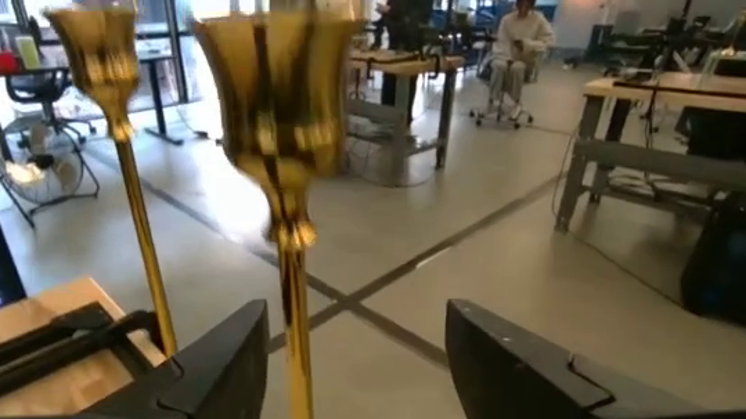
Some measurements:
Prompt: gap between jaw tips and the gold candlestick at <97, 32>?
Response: approximately 12.7 cm

